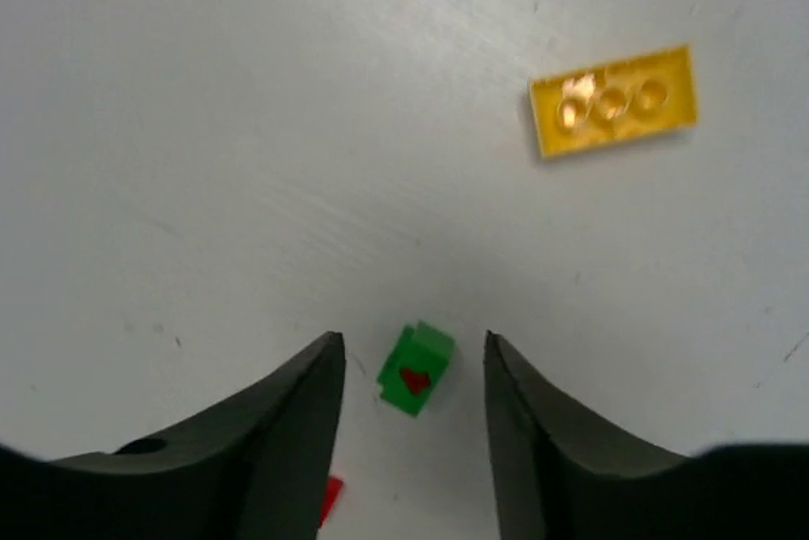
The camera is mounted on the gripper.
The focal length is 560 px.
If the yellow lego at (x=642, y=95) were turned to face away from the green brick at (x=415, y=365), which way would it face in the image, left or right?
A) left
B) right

B)

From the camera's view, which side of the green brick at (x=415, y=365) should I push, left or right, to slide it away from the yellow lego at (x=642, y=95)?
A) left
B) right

B)

